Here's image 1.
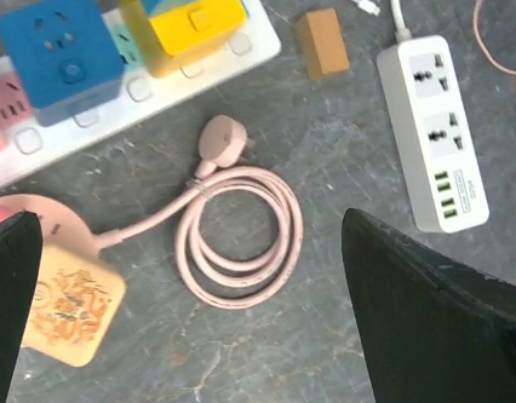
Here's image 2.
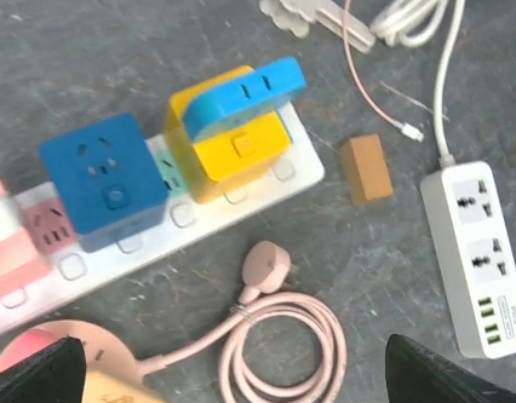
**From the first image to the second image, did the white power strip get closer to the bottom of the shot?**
yes

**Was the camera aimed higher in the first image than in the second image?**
no

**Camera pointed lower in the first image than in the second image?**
yes

